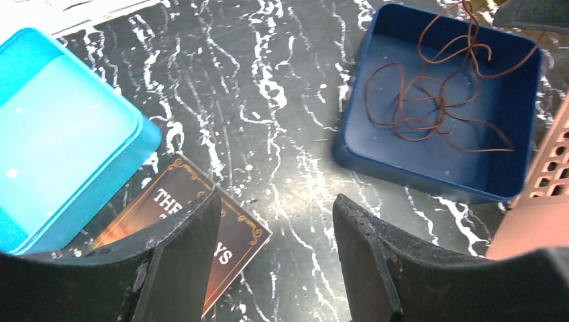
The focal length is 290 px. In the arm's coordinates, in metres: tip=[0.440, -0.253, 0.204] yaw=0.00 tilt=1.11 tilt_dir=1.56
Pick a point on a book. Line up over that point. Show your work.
Book: pixel (180, 184)
Going straight down, the gripper lands at: (273, 216)
Error right in the image ~ -0.104 m
Error up in the image ~ 0.034 m
Image right, in the arm's axes = (cos(yaw), sin(yaw)) = (cos(0.00), sin(0.00)) = (1.000, 0.000)
Image up, in the arm's axes = (-sin(yaw), cos(yaw)) = (0.000, 1.000)
Move = error right * image right + error up * image up = -0.104 * (1.000, 0.000) + 0.034 * (0.000, 1.000) = (-0.104, 0.034) m
New position = tip + move = (0.440, -0.253) + (-0.104, 0.034) = (0.336, -0.219) m
Distance to move = sqrt((-0.104)**2 + 0.034**2) = 0.109 m
Lined up already (within 0.02 m)? 0.109 >= 0.02, so no
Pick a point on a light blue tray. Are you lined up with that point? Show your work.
Light blue tray: pixel (80, 139)
Going straight down, the gripper lands at: (273, 216)
Error right in the image ~ -0.232 m
Error up in the image ~ 0.089 m
Image right, in the arm's axes = (cos(yaw), sin(yaw)) = (cos(0.00), sin(0.00)) = (1.000, 0.000)
Image up, in the arm's axes = (-sin(yaw), cos(yaw)) = (0.000, 1.000)
Move = error right * image right + error up * image up = -0.232 * (1.000, 0.000) + 0.089 * (0.000, 1.000) = (-0.232, 0.089) m
New position = tip + move = (0.440, -0.253) + (-0.232, 0.089) = (0.208, -0.164) m
Distance to move = sqrt((-0.232)**2 + 0.089**2) = 0.248 m
Lined up (within 0.02 m)? 0.248 >= 0.02, so no
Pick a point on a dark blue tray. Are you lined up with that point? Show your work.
Dark blue tray: pixel (475, 178)
Going straight down, the gripper lands at: (273, 216)
Error right in the image ~ 0.235 m
Error up in the image ~ 0.044 m
Image right, in the arm's axes = (cos(yaw), sin(yaw)) = (cos(0.00), sin(0.00)) = (1.000, 0.000)
Image up, in the arm's axes = (-sin(yaw), cos(yaw)) = (0.000, 1.000)
Move = error right * image right + error up * image up = 0.235 * (1.000, 0.000) + 0.044 * (0.000, 1.000) = (0.235, 0.044) m
New position = tip + move = (0.440, -0.253) + (0.235, 0.044) = (0.675, -0.209) m
Distance to move = sqrt(0.235**2 + 0.044**2) = 0.239 m
Lined up (within 0.02 m)? 0.239 >= 0.02, so no
